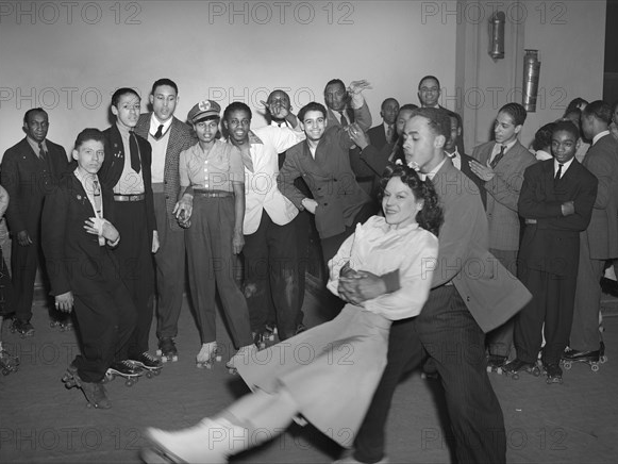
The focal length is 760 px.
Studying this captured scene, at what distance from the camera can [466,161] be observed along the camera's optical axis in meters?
4.81

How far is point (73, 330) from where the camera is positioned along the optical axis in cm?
585

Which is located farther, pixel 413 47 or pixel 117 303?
pixel 413 47

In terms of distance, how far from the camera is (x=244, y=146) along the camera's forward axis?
514 cm

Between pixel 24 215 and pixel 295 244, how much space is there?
87.2 inches

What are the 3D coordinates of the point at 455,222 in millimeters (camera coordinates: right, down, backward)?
(618, -38, -3188)

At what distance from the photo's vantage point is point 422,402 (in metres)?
4.29

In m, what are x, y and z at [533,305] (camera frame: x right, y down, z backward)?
(1.41, 0.46, -4.75)

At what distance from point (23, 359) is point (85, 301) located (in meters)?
1.28

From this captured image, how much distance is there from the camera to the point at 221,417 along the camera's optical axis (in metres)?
2.79

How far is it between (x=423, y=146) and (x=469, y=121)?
444 centimetres

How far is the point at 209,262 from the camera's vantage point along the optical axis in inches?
194

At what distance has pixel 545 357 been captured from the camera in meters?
4.77

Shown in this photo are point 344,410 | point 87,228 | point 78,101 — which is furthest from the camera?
point 78,101

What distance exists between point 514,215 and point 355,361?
2254 mm

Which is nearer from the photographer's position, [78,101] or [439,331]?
[439,331]

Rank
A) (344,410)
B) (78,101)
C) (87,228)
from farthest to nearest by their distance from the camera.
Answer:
(78,101)
(87,228)
(344,410)

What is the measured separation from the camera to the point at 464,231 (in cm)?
318

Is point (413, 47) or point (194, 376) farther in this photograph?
point (413, 47)

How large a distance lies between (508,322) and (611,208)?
44.6 inches

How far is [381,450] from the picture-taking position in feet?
10.8

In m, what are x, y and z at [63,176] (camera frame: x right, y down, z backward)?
(-1.39, -0.32, -4.31)

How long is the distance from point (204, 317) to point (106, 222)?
103cm
